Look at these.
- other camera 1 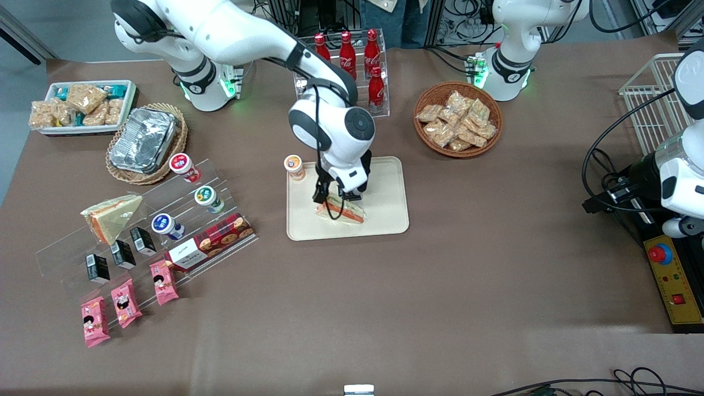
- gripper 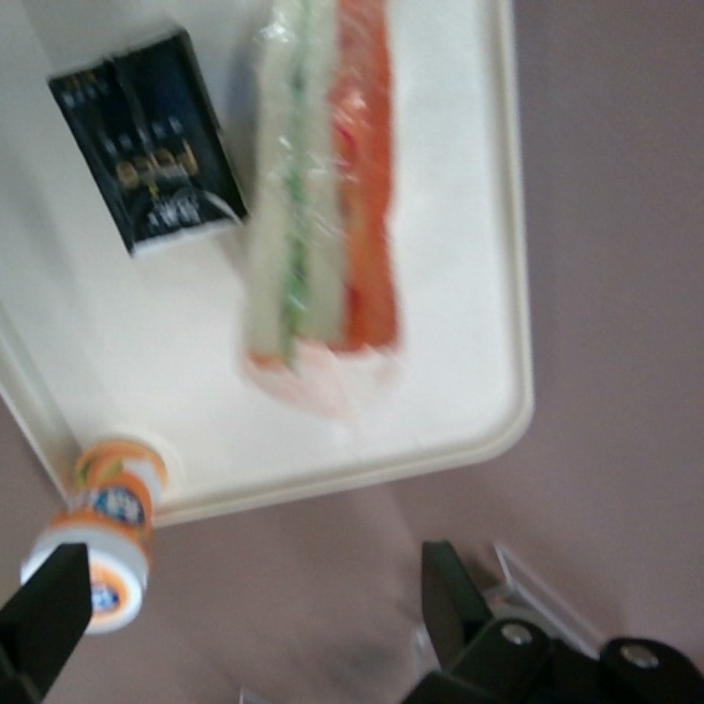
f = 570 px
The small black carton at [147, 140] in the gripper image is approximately 0.05 metres in width.
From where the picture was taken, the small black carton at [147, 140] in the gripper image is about 0.21 metres away.
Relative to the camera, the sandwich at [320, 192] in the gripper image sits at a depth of 0.20 metres.
